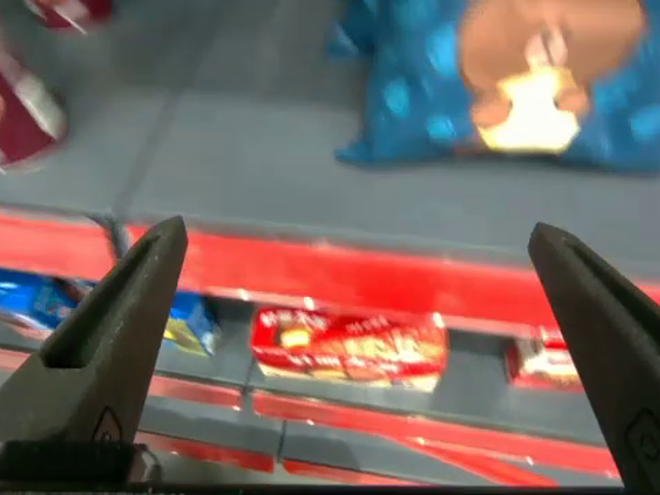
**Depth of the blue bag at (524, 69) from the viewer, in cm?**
It's 22.3 centimeters away.

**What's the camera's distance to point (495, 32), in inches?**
8.3 inches, roughly.

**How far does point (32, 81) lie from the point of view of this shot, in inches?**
Maybe 11.1 inches.

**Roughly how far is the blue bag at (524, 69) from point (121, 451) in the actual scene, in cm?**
Somewhere around 23.6 centimeters.

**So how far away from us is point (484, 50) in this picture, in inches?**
It's 8.5 inches away.

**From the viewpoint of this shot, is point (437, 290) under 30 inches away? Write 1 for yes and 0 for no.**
1

